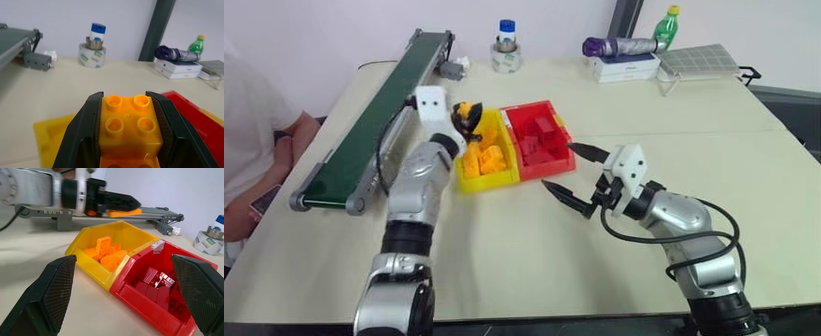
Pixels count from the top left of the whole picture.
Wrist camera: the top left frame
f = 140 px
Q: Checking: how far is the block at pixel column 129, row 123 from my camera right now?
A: 74 mm
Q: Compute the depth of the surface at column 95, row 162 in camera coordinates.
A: 64 mm
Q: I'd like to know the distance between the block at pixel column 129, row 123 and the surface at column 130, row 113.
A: 7 mm
